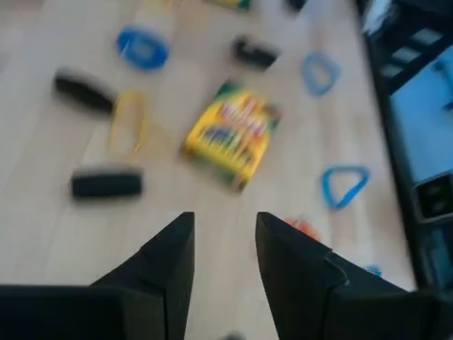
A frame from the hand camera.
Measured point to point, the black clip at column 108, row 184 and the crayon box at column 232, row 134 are 13.1cm apart.
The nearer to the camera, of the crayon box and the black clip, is the black clip.
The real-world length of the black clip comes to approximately 5.3cm.
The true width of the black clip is 2.2cm.
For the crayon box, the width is 7.4cm.
